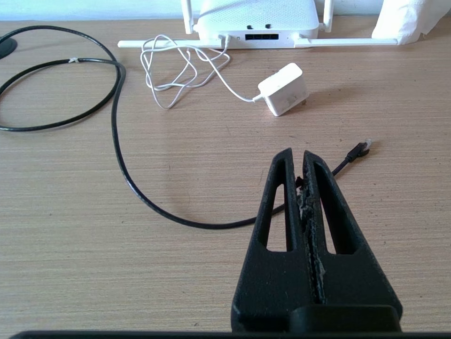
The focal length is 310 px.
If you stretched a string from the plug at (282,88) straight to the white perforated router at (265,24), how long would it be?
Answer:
19.1 centimeters
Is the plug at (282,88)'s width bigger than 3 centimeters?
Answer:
yes
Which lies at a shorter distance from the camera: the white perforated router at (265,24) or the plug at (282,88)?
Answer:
the plug
